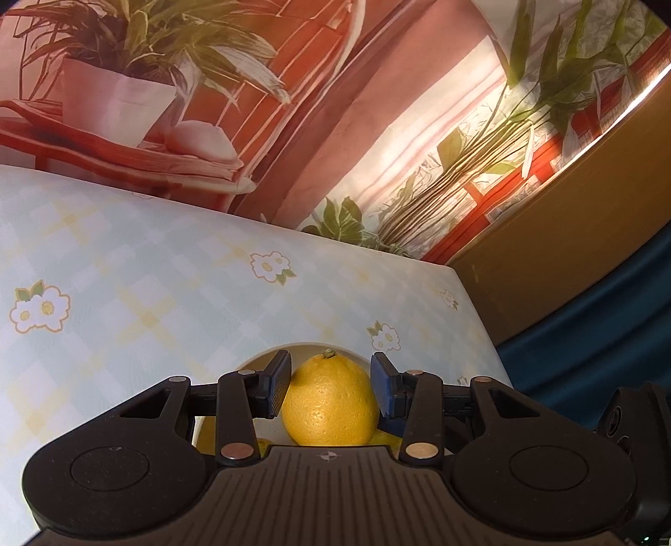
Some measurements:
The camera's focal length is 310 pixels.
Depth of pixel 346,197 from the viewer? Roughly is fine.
Roughly 0.48 metres
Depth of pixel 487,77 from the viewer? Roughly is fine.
Roughly 0.31 metres
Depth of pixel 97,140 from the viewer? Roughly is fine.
Roughly 0.25 metres
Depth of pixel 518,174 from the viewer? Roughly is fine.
Roughly 0.50 metres
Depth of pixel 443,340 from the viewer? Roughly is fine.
Roughly 0.39 metres
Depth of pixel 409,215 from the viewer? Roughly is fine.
Roughly 0.54 metres
